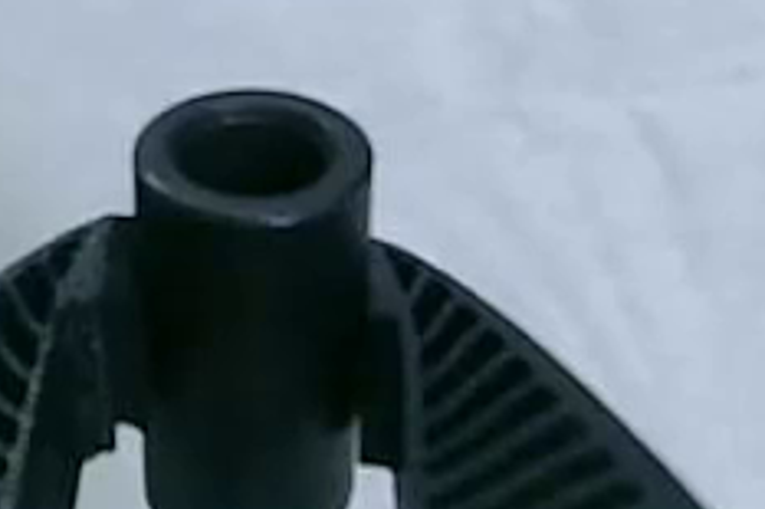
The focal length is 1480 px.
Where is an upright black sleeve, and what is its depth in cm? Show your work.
Position in the image: (251, 257)
Edges: (141, 322), (368, 327)
Apparent size = sqrt((368 - 141)^2 + (327 - 322)^2) = 227 px
True size ≈ 2.0 cm
Distance = focal length * true size / apparent size = 1480 * 2.0 / 227 = 13.0 cm
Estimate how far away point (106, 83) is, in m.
0.227
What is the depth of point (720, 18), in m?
0.219
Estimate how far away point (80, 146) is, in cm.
22.4
